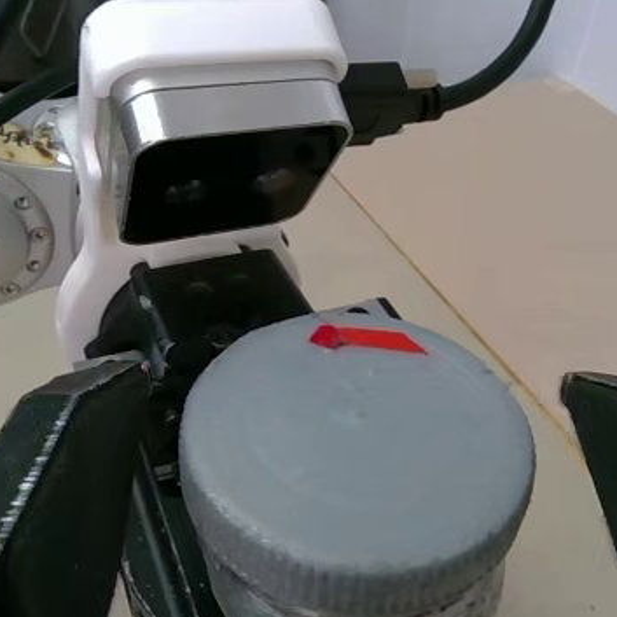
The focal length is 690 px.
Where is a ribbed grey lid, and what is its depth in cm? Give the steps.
Pixel: (357, 460)
Endpoints: (180, 464), (533, 464)
Size in the image = 533 - 180 = 353 px
Actual size ≈ 4.5 cm
Distance from the camera = focal length * actual size / size in the image = 690 * 4.5 / 353 = 8.8 cm
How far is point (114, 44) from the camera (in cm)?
11.4
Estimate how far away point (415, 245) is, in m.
0.504
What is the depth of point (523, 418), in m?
0.096
